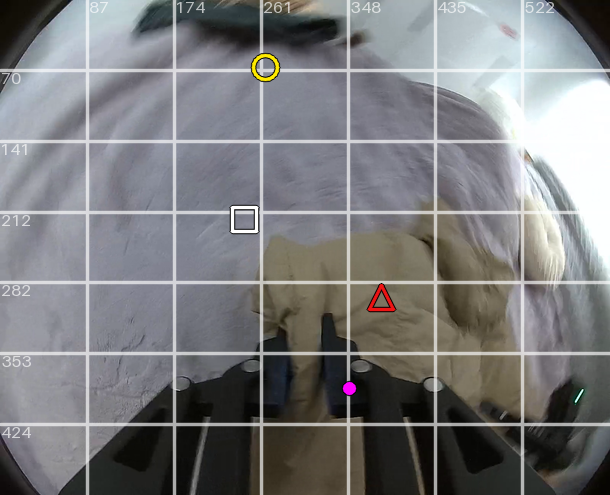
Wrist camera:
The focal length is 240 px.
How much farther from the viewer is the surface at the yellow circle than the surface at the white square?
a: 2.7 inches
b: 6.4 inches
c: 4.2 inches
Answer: c
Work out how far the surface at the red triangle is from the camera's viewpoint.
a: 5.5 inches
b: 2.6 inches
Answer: a
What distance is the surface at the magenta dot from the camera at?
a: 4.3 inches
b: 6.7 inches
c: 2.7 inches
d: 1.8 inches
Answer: c
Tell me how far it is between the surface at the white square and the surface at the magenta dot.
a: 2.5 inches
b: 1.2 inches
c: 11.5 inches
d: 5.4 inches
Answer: d
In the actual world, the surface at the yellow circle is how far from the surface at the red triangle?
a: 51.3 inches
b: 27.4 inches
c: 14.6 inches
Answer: c
